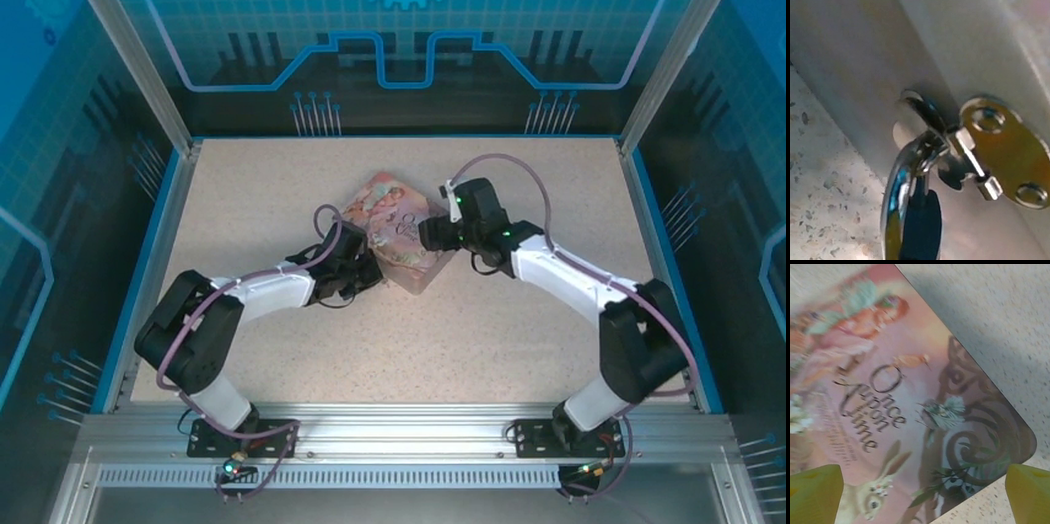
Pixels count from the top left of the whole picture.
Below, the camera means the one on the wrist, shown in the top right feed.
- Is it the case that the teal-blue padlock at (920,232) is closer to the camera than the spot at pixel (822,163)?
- yes
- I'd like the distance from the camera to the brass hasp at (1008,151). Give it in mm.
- Roughly 59mm.
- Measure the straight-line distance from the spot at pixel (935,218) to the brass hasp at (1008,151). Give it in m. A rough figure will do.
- Looks like 0.03m.
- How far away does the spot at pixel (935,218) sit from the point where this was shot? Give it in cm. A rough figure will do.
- 8cm, roughly.
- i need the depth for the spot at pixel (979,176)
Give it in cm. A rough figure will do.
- It's about 7cm away.
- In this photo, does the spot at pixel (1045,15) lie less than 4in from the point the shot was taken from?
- yes
